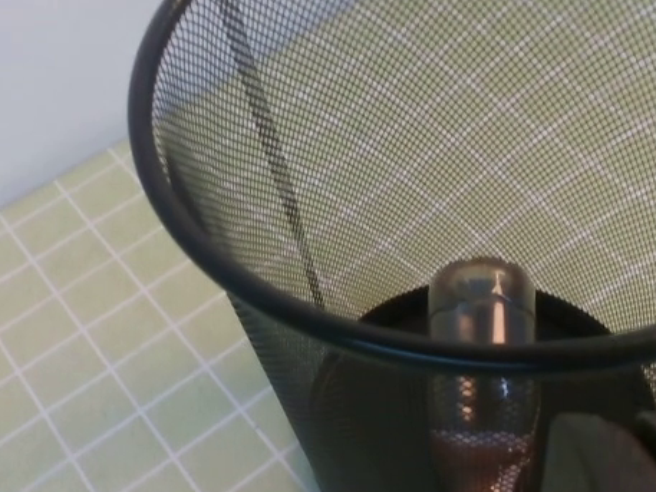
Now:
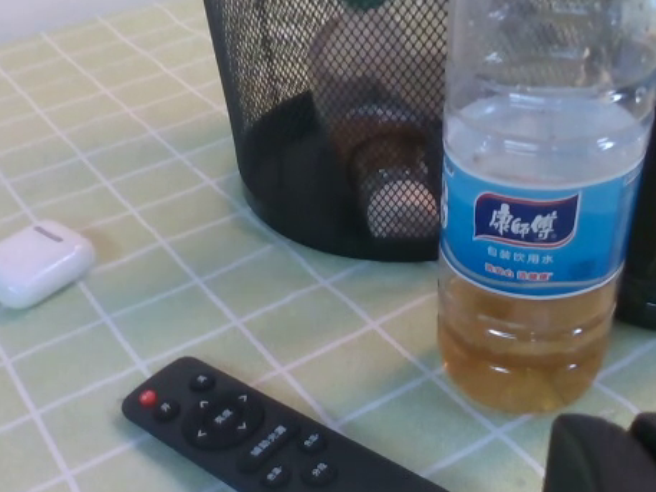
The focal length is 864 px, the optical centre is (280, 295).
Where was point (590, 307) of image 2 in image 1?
out of view
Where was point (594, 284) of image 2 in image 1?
out of view
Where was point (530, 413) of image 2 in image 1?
out of view
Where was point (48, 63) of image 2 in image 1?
[74, 240]
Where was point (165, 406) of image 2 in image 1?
out of view
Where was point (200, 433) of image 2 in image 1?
out of view
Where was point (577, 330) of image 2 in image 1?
out of view
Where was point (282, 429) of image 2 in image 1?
out of view
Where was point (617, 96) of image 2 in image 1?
out of view
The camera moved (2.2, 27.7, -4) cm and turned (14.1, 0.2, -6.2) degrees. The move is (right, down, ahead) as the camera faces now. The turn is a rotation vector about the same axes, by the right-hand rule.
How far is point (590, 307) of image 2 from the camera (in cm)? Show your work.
Same point in image 1: out of view, so can't triangulate
Estimated depth ~ 30.1 cm
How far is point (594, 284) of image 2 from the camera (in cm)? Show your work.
Same point in image 1: out of view, so can't triangulate
Estimated depth ~ 29.4 cm
